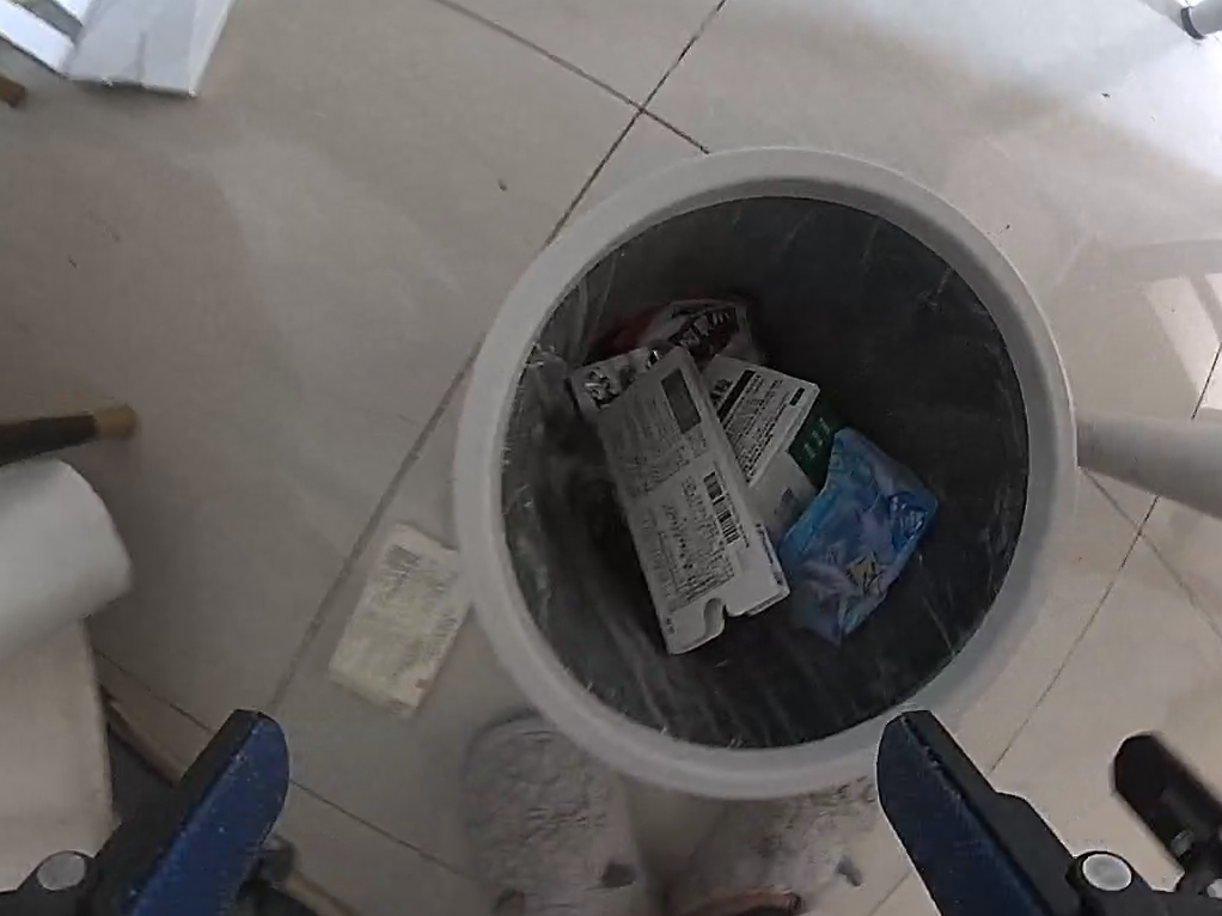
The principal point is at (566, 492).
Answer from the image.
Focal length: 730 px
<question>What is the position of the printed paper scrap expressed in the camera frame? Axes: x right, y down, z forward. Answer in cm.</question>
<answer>(-12.8, 9.1, 53.6)</answer>
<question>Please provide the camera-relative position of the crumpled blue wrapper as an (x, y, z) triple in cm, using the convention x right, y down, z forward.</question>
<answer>(14.5, 1.9, 35.5)</answer>
